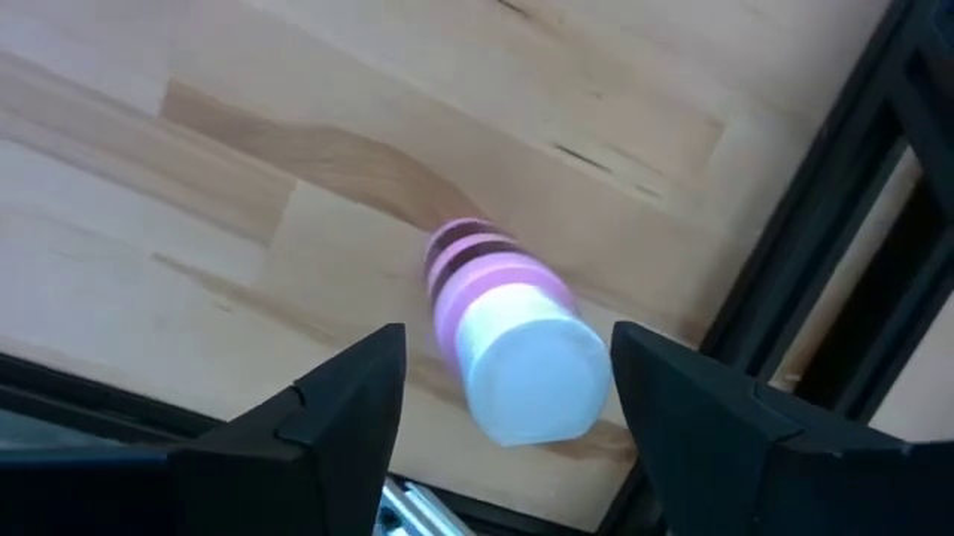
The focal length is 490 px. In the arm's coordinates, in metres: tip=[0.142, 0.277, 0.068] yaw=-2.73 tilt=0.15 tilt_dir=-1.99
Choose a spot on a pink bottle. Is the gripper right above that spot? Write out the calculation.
Pink bottle: pixel (525, 355)
Going straight down, the gripper lands at: (521, 347)
Offset right in the image ≈ -0.004 m
Offset up in the image ≈ 0.008 m
Image right, in the arm's axes = (cos(yaw), sin(yaw)) = (cos(-2.73), sin(-2.73)) = (-0.916, -0.400)
Image up, in the arm's axes = (-sin(yaw), cos(yaw)) = (0.400, -0.916)
Move = offset right · image right + offset up · image up = -0.004 · (-0.916, -0.400) + 0.008 · (0.400, -0.916) = (0.007, -0.006) m
Target = tip + move = (0.142, 0.277) + (0.007, -0.006) = (0.149, 0.271) m
Length of the move = √(0.007² + (-0.006)²) = 0.009 m
Lined up (within 0.02 m)? 0.009 < 0.02, so yes
